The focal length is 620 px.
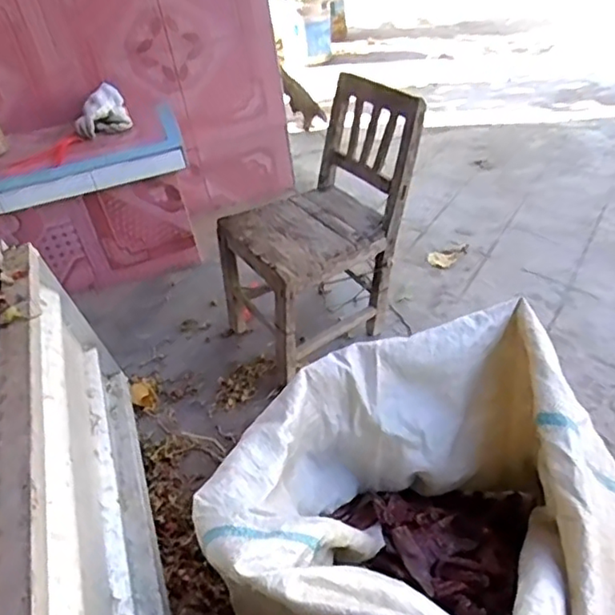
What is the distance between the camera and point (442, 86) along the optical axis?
256.6 centimetres

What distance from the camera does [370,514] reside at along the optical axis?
0.95 meters

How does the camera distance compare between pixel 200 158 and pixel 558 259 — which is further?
pixel 200 158

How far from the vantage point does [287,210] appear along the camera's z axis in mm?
1424

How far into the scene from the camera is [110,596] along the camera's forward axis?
639 millimetres

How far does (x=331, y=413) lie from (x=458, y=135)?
1.49m

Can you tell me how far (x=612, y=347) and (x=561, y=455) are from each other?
2.405 feet

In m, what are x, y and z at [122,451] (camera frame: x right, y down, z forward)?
(-0.272, 0.211, 0.904)

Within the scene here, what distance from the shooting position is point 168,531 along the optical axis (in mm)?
1159

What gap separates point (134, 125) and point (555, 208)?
4.163 feet

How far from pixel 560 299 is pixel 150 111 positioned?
1.22 meters

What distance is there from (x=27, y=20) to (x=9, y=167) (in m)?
0.39

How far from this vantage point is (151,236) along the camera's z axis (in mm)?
1746

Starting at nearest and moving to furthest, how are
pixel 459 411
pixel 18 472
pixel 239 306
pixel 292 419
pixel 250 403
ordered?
pixel 18 472 → pixel 292 419 → pixel 459 411 → pixel 250 403 → pixel 239 306

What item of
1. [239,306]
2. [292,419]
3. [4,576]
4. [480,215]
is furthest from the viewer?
[480,215]

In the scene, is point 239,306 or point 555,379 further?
point 239,306

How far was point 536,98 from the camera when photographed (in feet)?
7.88

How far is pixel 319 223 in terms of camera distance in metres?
1.37

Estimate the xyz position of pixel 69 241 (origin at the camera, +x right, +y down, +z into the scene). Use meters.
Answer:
(-0.657, -0.182, 1.700)

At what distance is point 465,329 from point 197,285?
958mm

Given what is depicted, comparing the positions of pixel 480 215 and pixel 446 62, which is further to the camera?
pixel 446 62

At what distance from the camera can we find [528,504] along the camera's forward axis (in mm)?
1068

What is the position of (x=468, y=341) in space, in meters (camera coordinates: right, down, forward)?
(0.240, 0.051, 0.915)
